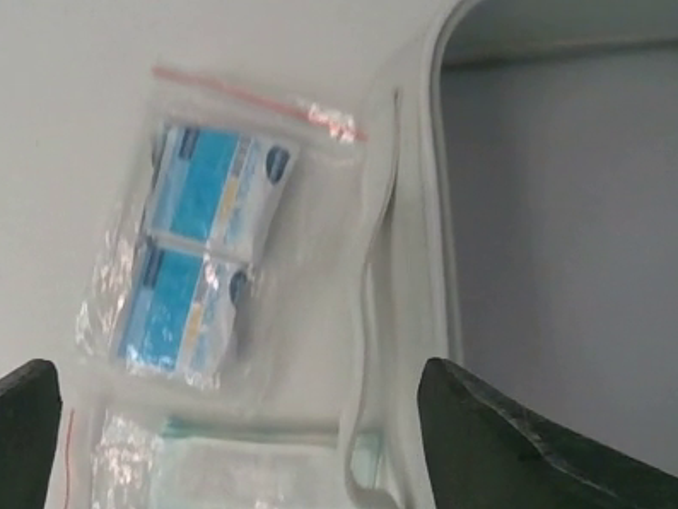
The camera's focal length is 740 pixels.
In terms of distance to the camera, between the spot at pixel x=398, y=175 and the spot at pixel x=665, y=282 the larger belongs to the spot at pixel x=665, y=282.
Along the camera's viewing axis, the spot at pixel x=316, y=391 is 29.6 cm out.
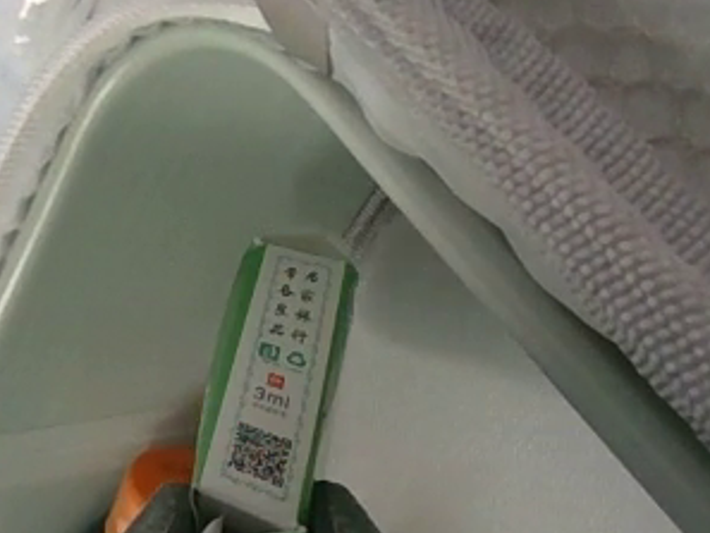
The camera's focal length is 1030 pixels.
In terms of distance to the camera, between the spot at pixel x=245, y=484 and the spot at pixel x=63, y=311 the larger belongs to the spot at pixel x=63, y=311.
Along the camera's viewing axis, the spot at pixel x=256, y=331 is 15.4 cm out.
